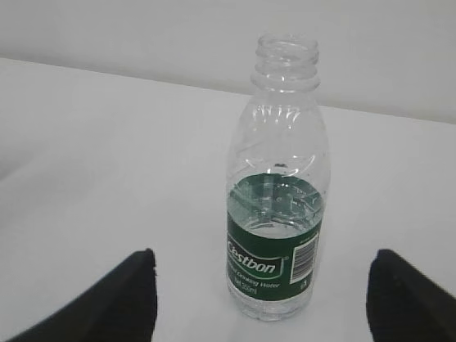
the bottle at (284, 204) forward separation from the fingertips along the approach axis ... 8.8 centimetres
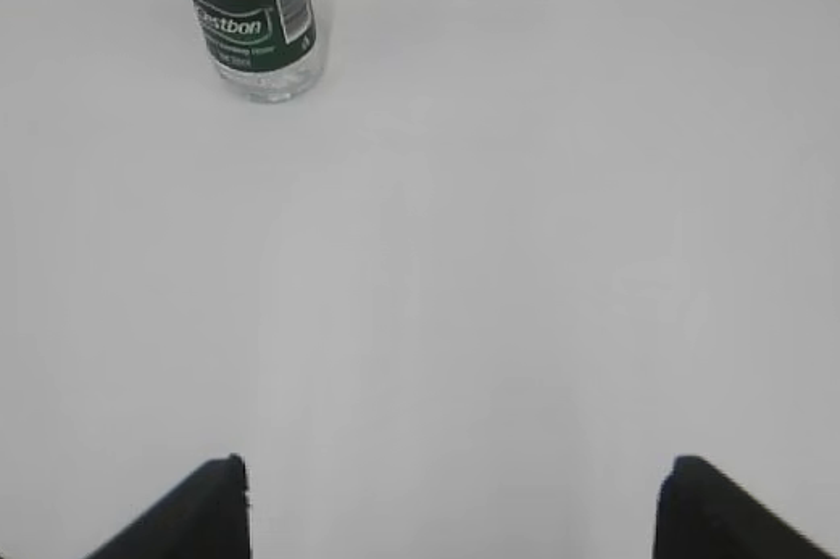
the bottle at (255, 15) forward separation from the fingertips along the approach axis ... 34.4 centimetres
